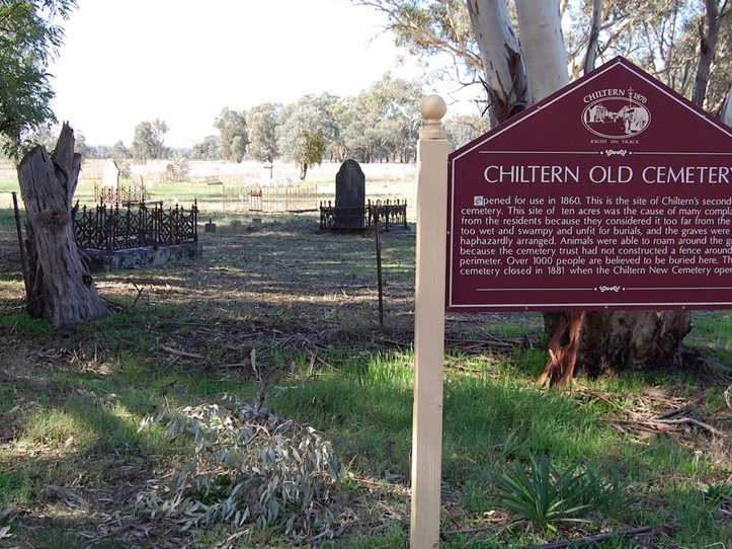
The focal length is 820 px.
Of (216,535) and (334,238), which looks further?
(334,238)

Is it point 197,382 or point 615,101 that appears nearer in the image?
point 615,101

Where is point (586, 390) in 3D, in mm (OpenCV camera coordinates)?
(1695, 891, 6374)

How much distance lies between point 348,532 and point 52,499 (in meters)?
1.58

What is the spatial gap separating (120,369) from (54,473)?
106 inches

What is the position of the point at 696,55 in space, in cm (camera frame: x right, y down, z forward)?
(1192, -792, 3008)

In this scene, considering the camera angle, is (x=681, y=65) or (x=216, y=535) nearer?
(x=216, y=535)

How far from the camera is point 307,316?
31.8 ft

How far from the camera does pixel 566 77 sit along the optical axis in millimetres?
6319

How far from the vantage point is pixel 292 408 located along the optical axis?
5.86 m

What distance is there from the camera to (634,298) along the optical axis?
12.8 feet

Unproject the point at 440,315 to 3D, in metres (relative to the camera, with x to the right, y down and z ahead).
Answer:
(0.33, 0.18, 3.59)

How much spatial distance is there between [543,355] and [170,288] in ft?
22.1

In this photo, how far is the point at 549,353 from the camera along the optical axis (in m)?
6.81

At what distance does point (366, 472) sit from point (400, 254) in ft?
44.9

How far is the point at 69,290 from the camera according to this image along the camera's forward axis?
29.4 feet

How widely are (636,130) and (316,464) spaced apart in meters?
2.28

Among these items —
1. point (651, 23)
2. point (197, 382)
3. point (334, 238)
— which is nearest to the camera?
point (197, 382)

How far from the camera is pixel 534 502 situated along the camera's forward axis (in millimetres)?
4046

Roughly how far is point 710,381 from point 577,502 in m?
3.17

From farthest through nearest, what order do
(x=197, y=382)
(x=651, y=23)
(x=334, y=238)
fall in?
(x=651, y=23) > (x=334, y=238) > (x=197, y=382)

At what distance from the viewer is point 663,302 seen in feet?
12.9

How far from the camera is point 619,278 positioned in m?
3.86
